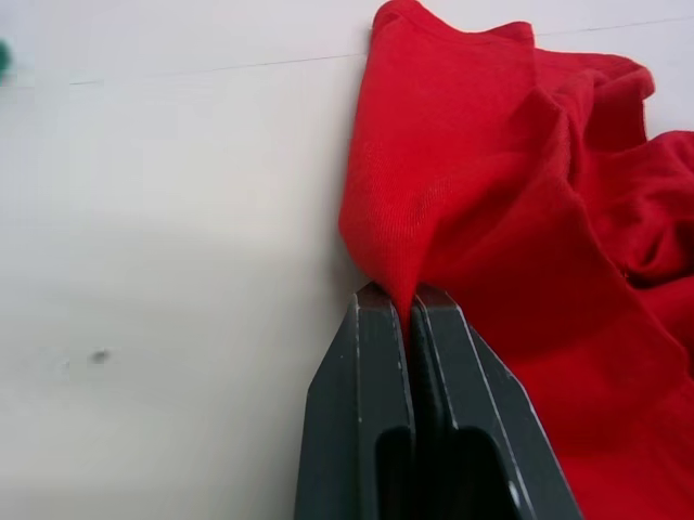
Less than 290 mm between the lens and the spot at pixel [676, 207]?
Yes.
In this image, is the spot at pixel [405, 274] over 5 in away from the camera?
No.
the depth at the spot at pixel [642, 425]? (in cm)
About 8.4 cm.
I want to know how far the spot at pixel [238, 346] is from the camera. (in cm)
About 9.8 cm.
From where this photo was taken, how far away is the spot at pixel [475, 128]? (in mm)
About 146 mm.
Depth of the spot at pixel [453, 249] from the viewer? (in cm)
About 9.8 cm.
